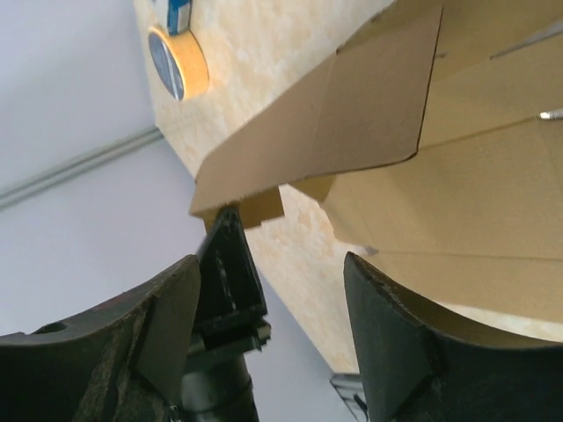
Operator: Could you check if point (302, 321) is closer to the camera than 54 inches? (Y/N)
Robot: Y
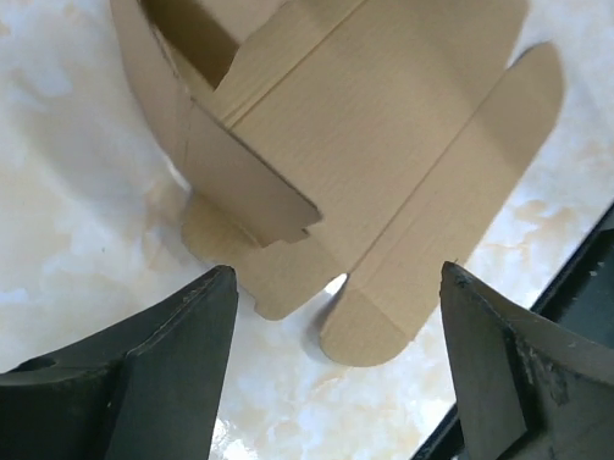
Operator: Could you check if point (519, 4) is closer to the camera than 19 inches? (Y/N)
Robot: Y
